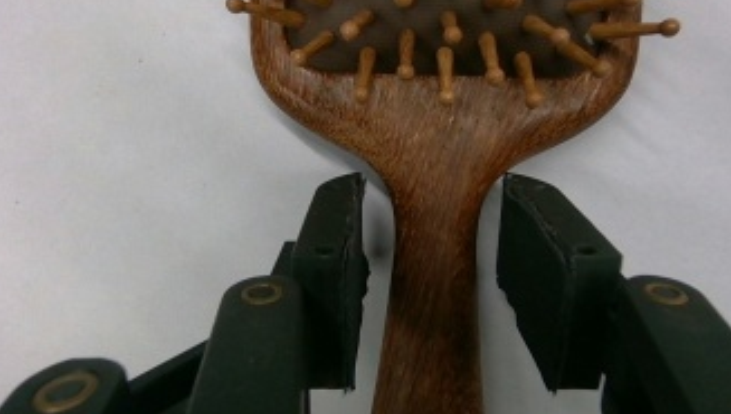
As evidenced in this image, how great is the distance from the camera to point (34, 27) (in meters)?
0.120

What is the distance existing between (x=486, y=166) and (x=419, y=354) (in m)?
0.035

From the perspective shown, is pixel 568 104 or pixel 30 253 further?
pixel 30 253

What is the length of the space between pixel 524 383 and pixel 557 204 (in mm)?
52

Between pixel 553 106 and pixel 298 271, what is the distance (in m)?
0.052

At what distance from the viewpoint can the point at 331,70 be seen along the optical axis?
0.283 ft

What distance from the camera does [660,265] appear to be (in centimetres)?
10.9

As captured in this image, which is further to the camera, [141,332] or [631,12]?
[141,332]

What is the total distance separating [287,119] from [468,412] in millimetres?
74

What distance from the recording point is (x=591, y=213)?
0.363 ft

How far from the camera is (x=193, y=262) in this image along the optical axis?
4.64 inches

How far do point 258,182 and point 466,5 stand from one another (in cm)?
6.3

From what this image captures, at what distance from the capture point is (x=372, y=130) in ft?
0.283

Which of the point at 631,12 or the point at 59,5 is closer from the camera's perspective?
the point at 631,12

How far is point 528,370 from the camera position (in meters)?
0.112

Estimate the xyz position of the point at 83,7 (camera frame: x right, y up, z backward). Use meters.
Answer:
(-0.069, 0.049, -0.119)

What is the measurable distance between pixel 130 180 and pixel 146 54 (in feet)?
0.100

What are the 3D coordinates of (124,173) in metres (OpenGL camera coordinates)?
(-0.058, 0.008, -0.119)

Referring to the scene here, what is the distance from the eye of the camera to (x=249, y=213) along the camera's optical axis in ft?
0.383

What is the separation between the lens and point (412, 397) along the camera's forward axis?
0.085 m

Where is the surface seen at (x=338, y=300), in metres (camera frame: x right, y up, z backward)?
(-0.004, -0.013, -0.069)
